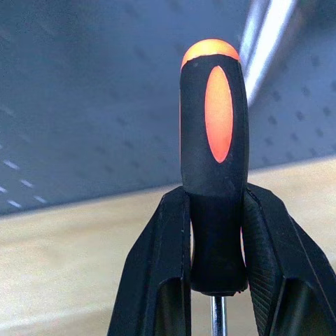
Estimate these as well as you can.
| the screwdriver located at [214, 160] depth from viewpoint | 8.5 centimeters |
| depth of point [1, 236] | 26.7 centimeters |
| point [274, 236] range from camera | 6.6 centimeters |
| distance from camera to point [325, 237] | 21.7 centimeters |
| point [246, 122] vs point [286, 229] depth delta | 2.2 centimeters |
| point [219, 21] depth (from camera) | 18.4 centimeters |
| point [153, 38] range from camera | 19.0 centimeters |
